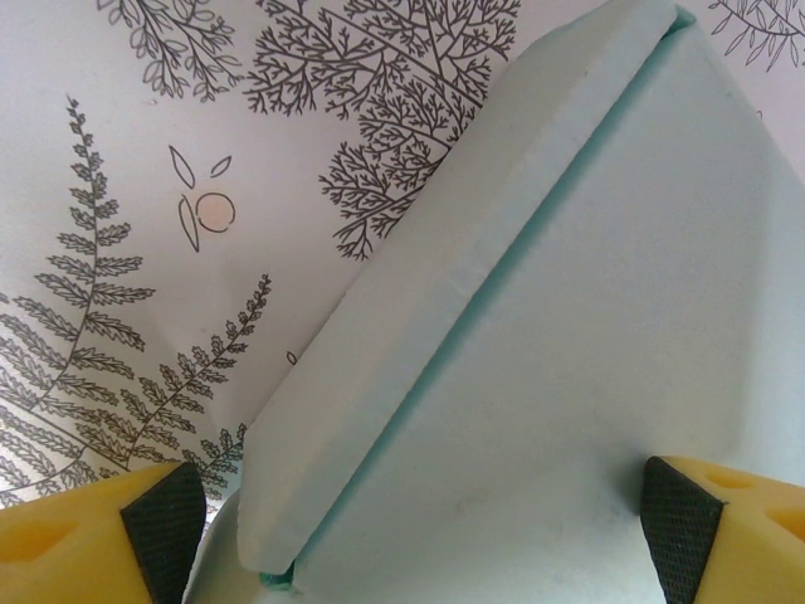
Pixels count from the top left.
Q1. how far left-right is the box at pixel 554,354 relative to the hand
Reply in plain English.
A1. Roughly 2 cm to the right.

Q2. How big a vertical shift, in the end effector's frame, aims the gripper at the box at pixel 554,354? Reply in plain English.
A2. Jog 3 cm up.

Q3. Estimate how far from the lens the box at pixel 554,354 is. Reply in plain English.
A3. Its depth is about 8 cm.

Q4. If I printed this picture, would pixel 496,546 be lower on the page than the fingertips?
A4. Yes.

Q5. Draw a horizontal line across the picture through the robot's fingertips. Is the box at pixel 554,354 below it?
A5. No.

